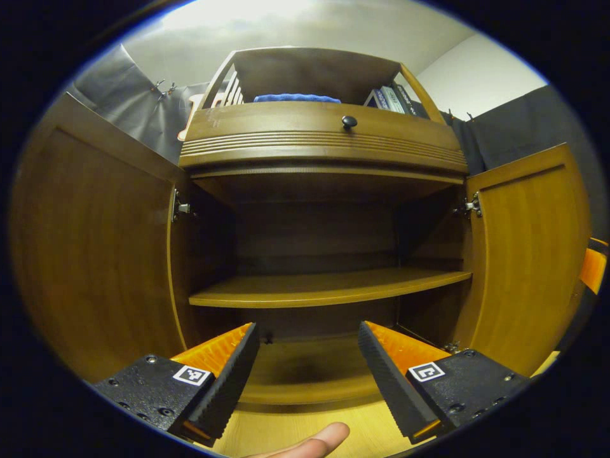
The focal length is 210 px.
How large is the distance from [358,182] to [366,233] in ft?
0.937

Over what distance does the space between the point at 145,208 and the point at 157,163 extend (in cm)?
7.0

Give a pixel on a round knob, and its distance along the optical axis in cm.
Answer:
(349, 121), 27.4 cm

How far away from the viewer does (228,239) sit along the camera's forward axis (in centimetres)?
50.3

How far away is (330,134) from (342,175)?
0.078m

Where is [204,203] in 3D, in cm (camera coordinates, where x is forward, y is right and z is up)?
(35.2, -19.2, 5.5)

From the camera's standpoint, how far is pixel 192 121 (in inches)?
10.71

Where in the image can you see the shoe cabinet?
[319, 191]

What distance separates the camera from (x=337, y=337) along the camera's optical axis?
584mm

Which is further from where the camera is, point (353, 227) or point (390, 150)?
point (353, 227)

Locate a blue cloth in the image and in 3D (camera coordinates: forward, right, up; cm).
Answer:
[296, 97], at (32.1, -1.7, 29.3)

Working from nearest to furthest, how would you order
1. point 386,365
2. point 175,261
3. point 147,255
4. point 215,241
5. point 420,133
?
point 386,365, point 147,255, point 175,261, point 420,133, point 215,241

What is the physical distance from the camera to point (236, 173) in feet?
0.891

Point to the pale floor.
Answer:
(295,426)

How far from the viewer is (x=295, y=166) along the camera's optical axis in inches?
10.86

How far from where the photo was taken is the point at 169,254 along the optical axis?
0.755ft

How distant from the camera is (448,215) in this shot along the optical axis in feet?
1.203

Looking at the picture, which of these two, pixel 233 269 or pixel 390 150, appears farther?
pixel 233 269

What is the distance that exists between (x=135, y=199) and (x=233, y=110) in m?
0.239

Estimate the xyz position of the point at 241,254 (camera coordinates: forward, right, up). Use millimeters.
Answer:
(576, -187, -84)

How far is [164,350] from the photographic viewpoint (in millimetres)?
165
